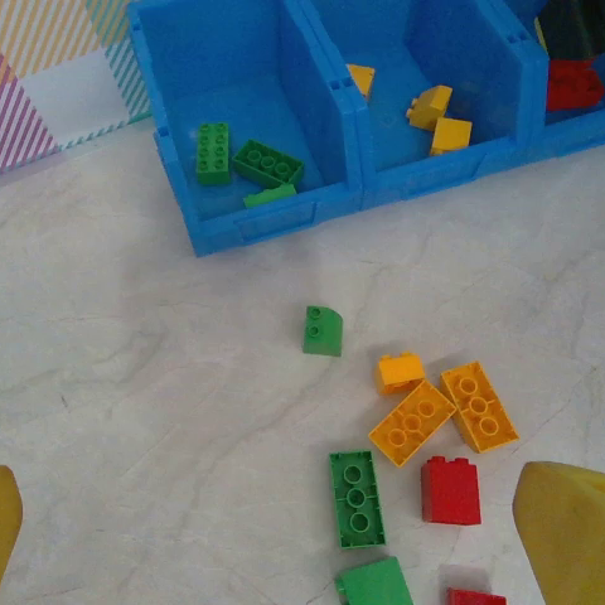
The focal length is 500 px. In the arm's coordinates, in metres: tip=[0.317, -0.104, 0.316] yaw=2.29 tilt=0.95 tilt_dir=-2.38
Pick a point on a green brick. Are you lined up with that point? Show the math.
Green brick: at (359, 517)
Where the gripper would land if lowered straight down: (291, 549)
Error right in the picture: about 0.048 m
Error up in the picture: about 0.019 m
Picture right, in the arm's axes = (cos(yaw), sin(yaw)) = (cos(2.29), sin(2.29)) = (-0.659, 0.752)
Picture up, in the arm's axes = (-sin(yaw), cos(yaw)) = (-0.752, -0.659)
Move = error right * picture right + error up * picture up = 0.048 * (-0.659, 0.752) + 0.019 * (-0.752, -0.659) = (-0.046, 0.024) m
Target = tip + move = (0.317, -0.104) + (-0.046, 0.024) = (0.271, -0.080) m
Distance to move = sqrt((-0.046)^2 + 0.024^2) = 0.052 m
Lined up (within 0.02 m)? 0.052 >= 0.02, so no
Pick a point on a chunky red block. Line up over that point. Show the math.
Chunky red block: at (451, 501)
Where the gripper would land if lowered straight down: (291, 549)
Error right in the picture: about 0.110 m
Error up in the picture: about 0.026 m
Picture right, in the arm's axes = (cos(yaw), sin(yaw)) = (cos(2.29), sin(2.29)) = (-0.659, 0.752)
Picture up, in the arm's axes = (-sin(yaw), cos(yaw)) = (-0.752, -0.659)
Move = error right * picture right + error up * picture up = 0.110 * (-0.659, 0.752) + 0.026 * (-0.752, -0.659) = (-0.092, 0.066) m
Target = tip + move = (0.317, -0.104) + (-0.092, 0.066) = (0.225, -0.038) m
Distance to move = sqrt((-0.092)^2 + 0.066^2) = 0.113 m
Lined up before the move (within 0.02 m)? 0.113 >= 0.02, so no
